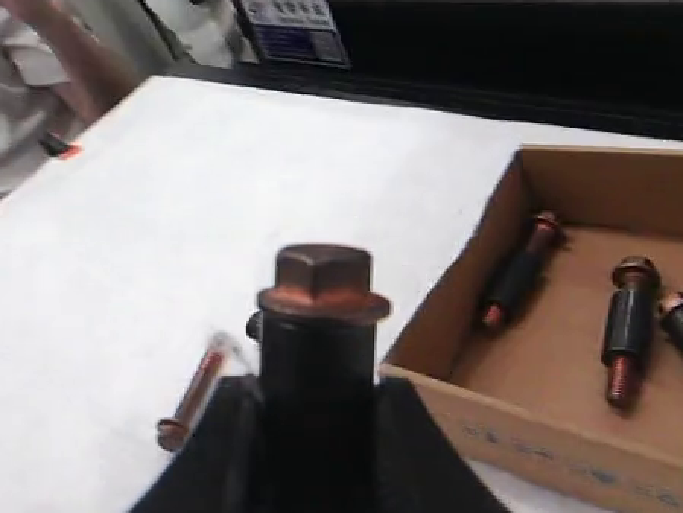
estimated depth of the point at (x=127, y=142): 64 centimeters
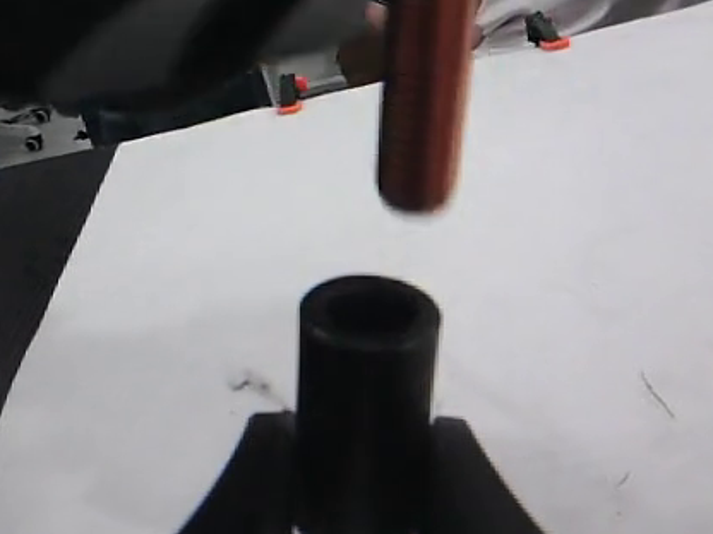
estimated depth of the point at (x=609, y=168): 42 centimeters
